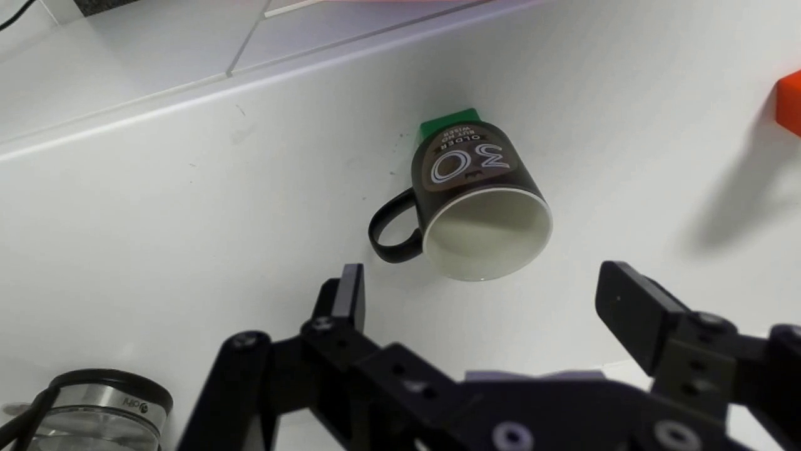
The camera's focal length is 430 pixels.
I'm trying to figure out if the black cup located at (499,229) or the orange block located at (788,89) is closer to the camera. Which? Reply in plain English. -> In this photo, of the black cup located at (499,229) and the orange block located at (788,89), the one closer to the camera is the black cup.
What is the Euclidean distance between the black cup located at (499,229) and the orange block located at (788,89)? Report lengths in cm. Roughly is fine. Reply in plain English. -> The straight-line distance between the black cup located at (499,229) and the orange block located at (788,89) is 30 cm.
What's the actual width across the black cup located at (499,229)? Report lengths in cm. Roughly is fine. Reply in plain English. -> The estimated width of the black cup located at (499,229) is 11 cm.
